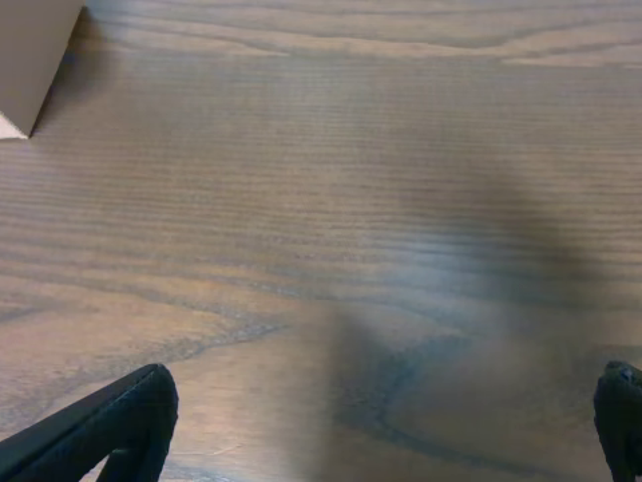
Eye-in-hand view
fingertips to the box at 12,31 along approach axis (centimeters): 19
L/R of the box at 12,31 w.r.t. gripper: left
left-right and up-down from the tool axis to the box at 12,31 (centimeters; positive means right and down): (-21, -8)
